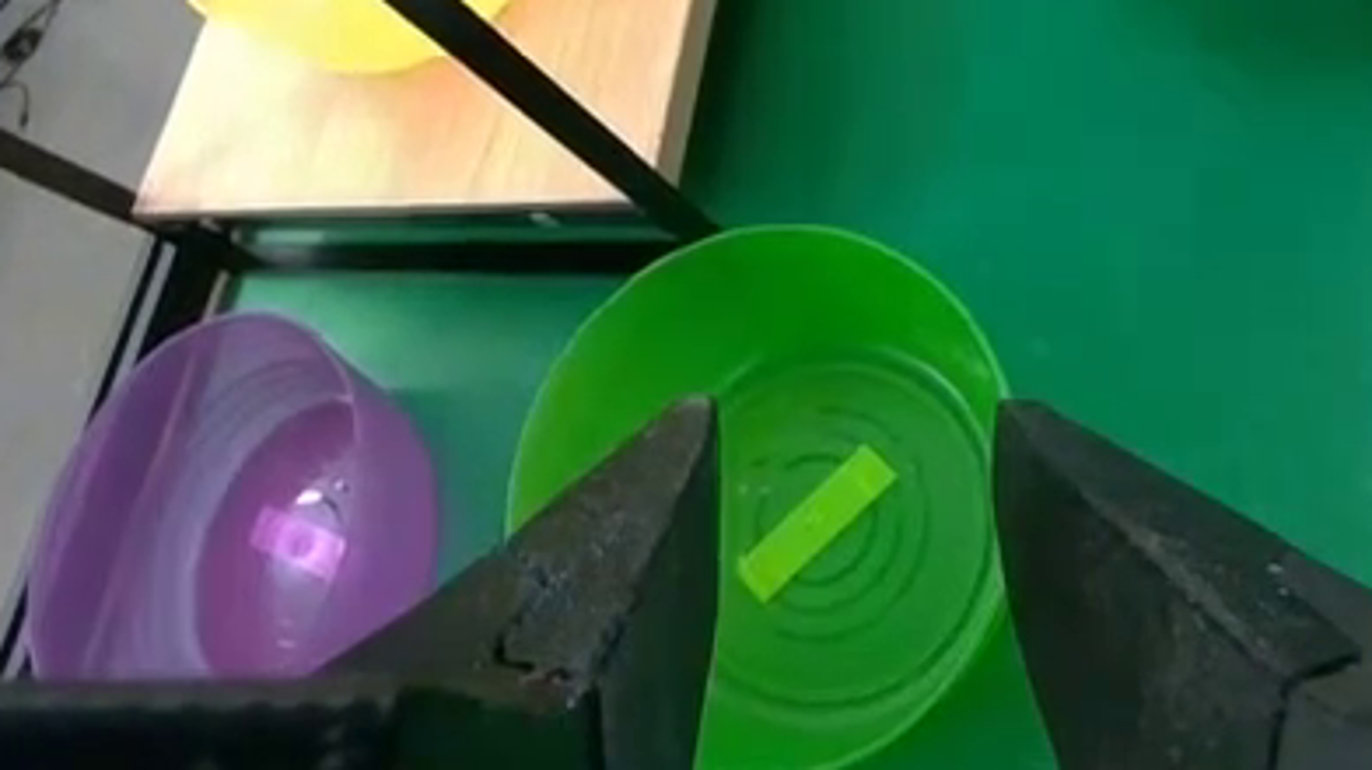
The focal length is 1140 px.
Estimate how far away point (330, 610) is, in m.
0.286
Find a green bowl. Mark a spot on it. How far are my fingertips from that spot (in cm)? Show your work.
Where the fingertips would meet: pixel (860, 447), depth: about 11.0 cm
Green bowl: pixel (789, 323), depth: about 28.6 cm
Ahead = object depth - fingertip depth = 28.6 - 11.0 = 17.6 cm
Right of the fingertips: about -0.2 cm
Down from the fingertips: about 0.0 cm
Total distance = sqrt(ahead^2 + right^2 + down^2) = sqrt(17.6^2 + (-0.2)^2 + 0.0^2) = 17.6 cm
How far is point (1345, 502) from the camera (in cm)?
23.2
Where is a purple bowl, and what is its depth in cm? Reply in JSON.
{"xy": [236, 540], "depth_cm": 34.8}
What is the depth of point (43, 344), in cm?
179.0
